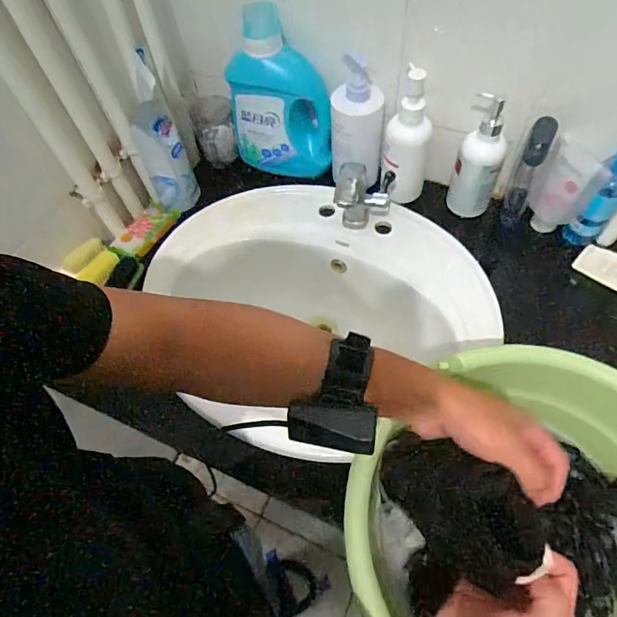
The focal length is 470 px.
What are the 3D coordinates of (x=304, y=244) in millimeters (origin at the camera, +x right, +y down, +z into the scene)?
(-7, -108, 781)

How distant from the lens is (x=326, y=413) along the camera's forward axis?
362 millimetres

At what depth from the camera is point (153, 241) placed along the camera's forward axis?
78.9cm

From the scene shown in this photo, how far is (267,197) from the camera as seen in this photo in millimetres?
808

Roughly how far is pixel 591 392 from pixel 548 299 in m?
0.289

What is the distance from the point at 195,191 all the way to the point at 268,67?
237mm

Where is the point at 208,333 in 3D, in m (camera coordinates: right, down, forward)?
(-0.083, 0.021, 0.386)

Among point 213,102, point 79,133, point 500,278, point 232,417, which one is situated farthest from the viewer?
point 213,102

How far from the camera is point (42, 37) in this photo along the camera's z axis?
60.8cm

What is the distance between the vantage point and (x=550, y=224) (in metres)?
0.726

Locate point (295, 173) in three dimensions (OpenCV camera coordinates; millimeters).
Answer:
(-24, -252, 866)

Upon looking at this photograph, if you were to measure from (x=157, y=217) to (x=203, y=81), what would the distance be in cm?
26.3

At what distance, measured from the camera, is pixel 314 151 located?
32.30 inches

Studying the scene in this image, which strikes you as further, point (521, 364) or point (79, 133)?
point (79, 133)

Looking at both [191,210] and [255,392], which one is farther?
[191,210]

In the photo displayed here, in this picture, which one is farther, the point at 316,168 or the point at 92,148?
the point at 316,168

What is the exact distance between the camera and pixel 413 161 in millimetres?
742

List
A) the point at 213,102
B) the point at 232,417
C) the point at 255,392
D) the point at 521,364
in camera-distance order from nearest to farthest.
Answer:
the point at 255,392
the point at 521,364
the point at 232,417
the point at 213,102

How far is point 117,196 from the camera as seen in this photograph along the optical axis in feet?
2.533

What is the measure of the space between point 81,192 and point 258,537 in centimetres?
56.6

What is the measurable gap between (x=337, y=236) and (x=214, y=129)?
292 millimetres

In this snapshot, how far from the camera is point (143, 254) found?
0.773 metres

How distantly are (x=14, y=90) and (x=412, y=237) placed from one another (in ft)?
1.947
